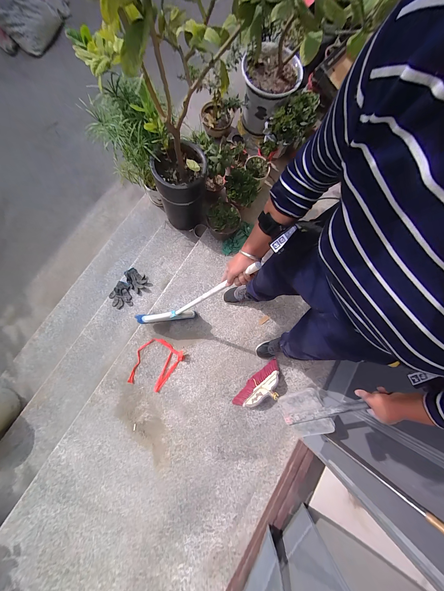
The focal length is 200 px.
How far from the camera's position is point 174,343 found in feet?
4.004

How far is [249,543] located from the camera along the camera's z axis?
1.097 metres

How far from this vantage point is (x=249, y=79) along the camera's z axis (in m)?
1.269

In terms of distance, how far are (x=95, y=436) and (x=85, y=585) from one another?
69.2 cm

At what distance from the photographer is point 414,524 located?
0.637 metres

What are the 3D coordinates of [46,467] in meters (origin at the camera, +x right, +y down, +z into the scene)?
(-0.930, 0.911, 1.075)

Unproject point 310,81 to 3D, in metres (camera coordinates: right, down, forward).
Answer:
(0.615, -1.481, 1.404)

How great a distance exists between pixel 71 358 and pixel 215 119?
6.814ft

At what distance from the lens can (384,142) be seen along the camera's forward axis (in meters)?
0.187

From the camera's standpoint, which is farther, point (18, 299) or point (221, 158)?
point (18, 299)

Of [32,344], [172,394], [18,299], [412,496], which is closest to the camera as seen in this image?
[412,496]

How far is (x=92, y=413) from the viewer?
1125mm

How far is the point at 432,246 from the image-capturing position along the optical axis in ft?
0.585

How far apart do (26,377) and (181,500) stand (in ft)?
4.076

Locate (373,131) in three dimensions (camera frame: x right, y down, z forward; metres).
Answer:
(0.142, -0.154, 0.190)

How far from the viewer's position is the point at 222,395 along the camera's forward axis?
1213mm

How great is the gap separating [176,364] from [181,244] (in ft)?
2.695

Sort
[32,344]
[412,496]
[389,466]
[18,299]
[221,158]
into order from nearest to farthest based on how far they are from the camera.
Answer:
[412,496] < [389,466] < [221,158] < [32,344] < [18,299]

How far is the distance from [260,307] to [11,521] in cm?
171.1

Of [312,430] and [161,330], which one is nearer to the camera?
[312,430]

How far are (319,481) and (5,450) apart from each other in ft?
6.056

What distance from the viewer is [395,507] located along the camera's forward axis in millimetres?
710

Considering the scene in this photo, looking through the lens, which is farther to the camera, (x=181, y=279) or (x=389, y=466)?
(x=181, y=279)
